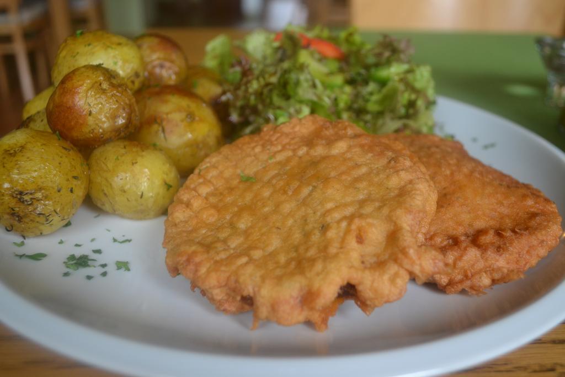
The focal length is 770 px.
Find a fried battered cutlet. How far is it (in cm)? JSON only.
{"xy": [303, 222], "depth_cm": 34.4}
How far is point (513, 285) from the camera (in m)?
0.345
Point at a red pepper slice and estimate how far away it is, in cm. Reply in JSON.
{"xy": [318, 46], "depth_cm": 52.8}
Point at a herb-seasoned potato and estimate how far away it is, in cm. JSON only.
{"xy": [100, 54], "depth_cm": 40.5}
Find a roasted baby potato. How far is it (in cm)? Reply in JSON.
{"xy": [91, 107], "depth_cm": 37.8}
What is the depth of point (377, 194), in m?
0.344
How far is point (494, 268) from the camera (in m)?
0.344
